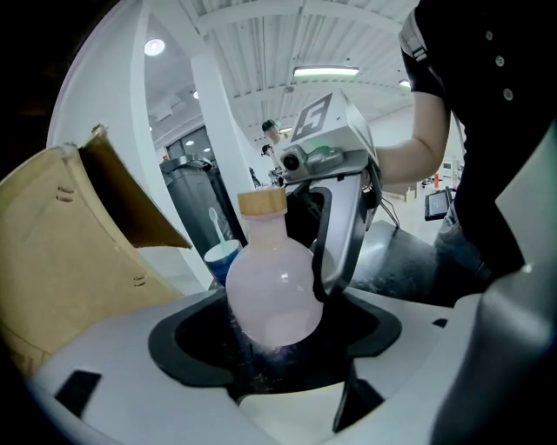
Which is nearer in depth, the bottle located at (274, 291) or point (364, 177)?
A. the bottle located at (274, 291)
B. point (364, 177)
A
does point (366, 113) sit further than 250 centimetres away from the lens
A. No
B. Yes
B
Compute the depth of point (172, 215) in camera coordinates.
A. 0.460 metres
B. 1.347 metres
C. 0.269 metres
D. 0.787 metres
A
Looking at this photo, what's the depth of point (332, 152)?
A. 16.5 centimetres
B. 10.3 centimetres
B
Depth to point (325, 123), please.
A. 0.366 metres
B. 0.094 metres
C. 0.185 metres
B
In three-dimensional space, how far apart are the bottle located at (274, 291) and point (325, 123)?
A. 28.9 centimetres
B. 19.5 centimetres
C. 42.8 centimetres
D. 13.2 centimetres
D
